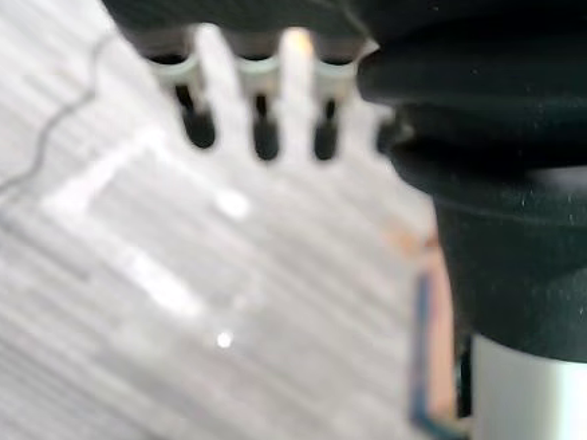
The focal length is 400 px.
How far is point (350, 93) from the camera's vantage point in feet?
0.499

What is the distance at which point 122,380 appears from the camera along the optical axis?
54.4 cm

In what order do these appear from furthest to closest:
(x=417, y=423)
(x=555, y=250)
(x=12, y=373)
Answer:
(x=417, y=423) → (x=12, y=373) → (x=555, y=250)

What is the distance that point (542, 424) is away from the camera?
98 millimetres

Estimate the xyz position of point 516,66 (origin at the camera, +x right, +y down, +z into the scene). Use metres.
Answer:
(0.029, -0.020, 0.055)

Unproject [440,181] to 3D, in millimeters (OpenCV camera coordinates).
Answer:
(25, -6, 71)

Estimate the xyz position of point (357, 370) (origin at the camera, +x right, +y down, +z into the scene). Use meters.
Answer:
(0.123, 0.292, 0.776)

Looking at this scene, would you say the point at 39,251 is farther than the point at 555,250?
Yes

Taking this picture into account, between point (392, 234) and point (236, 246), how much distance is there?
49.2 centimetres

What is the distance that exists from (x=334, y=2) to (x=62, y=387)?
0.579 metres

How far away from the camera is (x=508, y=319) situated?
8.6cm

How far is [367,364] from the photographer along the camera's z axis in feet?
2.621

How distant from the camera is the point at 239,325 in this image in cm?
69.8

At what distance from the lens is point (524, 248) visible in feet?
0.233

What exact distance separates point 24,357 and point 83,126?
439 mm

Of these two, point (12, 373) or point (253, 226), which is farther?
point (253, 226)

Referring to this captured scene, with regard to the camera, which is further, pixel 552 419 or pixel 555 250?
pixel 552 419

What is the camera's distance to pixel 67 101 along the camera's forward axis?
771mm

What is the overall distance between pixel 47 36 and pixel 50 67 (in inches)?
3.54

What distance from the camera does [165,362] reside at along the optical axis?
23.27 inches

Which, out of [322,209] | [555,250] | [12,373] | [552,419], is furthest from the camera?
[322,209]

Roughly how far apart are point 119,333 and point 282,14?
59.7 cm

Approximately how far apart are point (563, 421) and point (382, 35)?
98 mm
